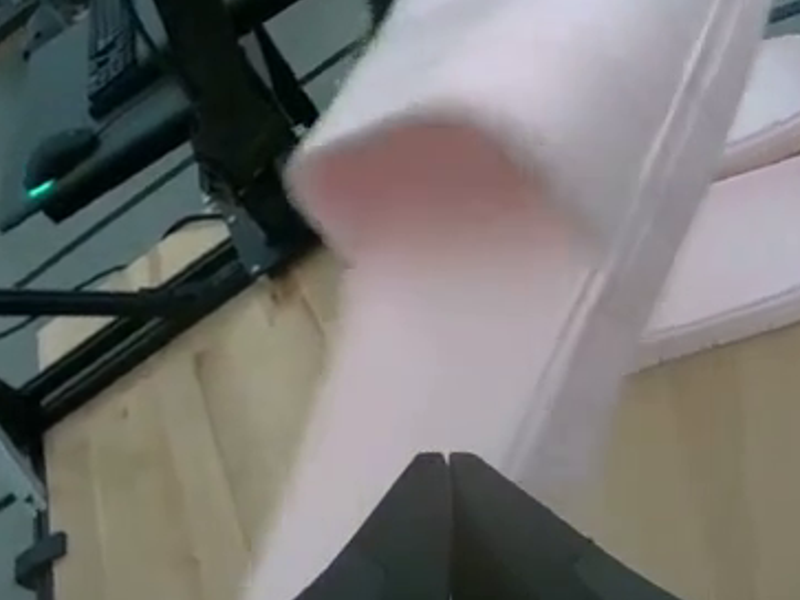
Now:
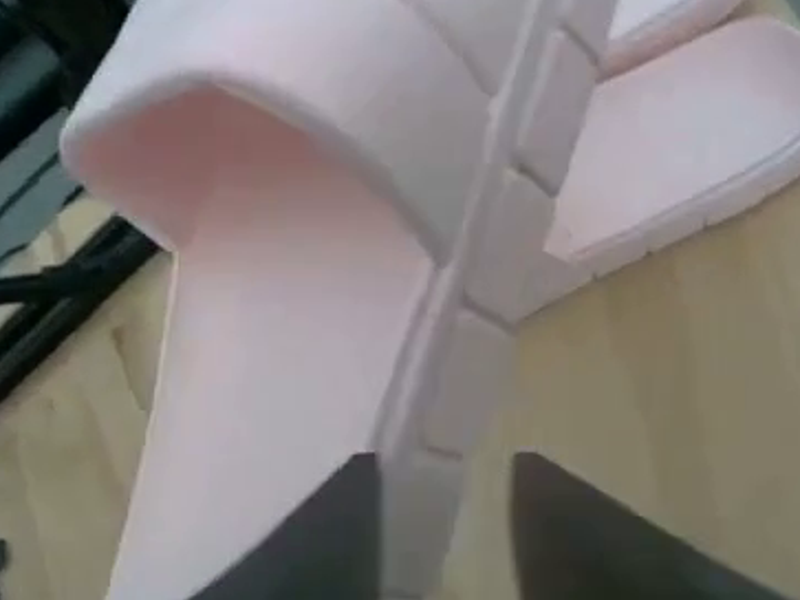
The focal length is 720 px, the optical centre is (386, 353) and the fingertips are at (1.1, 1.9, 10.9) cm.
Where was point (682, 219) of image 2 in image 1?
[747, 318]
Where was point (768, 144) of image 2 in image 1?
out of view
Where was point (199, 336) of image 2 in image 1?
[366, 339]
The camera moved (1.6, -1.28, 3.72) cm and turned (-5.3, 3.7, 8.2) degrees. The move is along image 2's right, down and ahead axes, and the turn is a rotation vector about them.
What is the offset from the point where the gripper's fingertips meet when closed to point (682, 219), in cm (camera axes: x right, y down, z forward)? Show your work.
In image 1: (747, 318)
Lens distortion: small
With the camera's turn undone = (747, 318) rotated by (5.3, -3.7, -8.2) degrees = (681, 206)
Parallax in y = 206 − 219 = -13 px
Pixels from centre = 206 − 353 = -147 px
Depth = (focal length × move down − pixels from centre × move ahead) / parallax = (720 × (-1.28) − (-147) × 3.72) / (-13) = (-921.6 − (-546.84)) / (-13) = -374.76 / (-13) = 28.8 cm
Right of the camera = (x − centre x) × depth / focal length = (682 − 386) × 28.8 / 720 = 11.8 cm
Down from the camera = (y − centre y) × depth / focal length = (219 − 353) × 28.8 / 720 = -5.4 cm
From the fingertips = (right, down, depth) − fingertips = (11.8, -5.4, 28.8) − (1.1, 1.9, 10.9) = (10.7, -7.3, 17.9) cm
Between the fingers? no
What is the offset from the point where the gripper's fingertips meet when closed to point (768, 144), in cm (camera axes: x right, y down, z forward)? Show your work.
In image 1: out of view, so can't triangulate
Estimated depth ≈ 27.9 cm
Right of the camera ≈ 15.0 cm
Down from the camera ≈ -8.2 cm
From the fingertips = (right, down, depth) − fingertips = (15.0, -8.2, 27.9) − (1.1, 1.9, 10.9) = (13.9, -10.1, 17.0) cm
Between the fingers? no
